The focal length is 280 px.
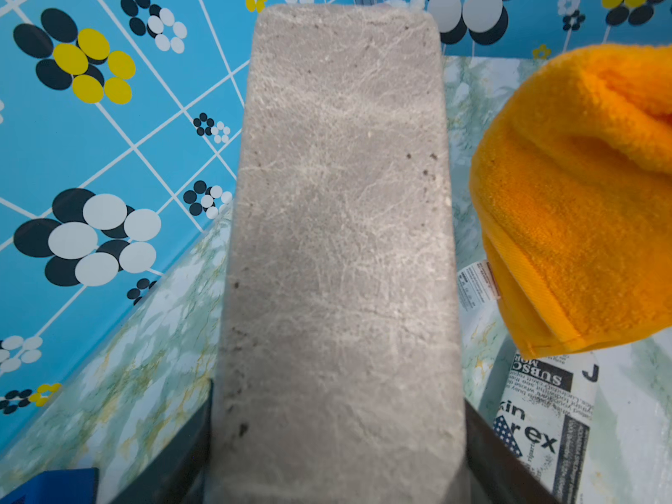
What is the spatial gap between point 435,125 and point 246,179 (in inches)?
2.37

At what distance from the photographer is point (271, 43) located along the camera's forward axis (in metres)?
0.092

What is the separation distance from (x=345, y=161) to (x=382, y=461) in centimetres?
7.5

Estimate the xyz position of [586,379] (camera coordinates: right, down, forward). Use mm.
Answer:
(210, 100, 245)

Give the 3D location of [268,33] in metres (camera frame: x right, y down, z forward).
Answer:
(-0.023, -0.070, 0.092)

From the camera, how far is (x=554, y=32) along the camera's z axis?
0.487 meters

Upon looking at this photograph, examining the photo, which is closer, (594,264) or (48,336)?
(594,264)

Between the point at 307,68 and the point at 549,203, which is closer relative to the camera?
the point at 307,68

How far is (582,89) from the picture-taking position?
0.317ft

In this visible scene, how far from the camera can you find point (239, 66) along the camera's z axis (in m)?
0.521

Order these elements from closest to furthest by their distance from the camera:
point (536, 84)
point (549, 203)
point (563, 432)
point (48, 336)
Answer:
1. point (536, 84)
2. point (549, 203)
3. point (563, 432)
4. point (48, 336)

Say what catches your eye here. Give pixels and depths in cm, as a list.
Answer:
- case [342,219]: 8.0 cm

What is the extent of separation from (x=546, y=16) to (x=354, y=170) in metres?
0.650

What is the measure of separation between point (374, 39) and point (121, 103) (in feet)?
1.585

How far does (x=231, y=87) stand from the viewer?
52.7 centimetres

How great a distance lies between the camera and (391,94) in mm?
89

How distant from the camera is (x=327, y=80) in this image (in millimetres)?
90

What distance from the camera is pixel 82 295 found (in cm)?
46.6
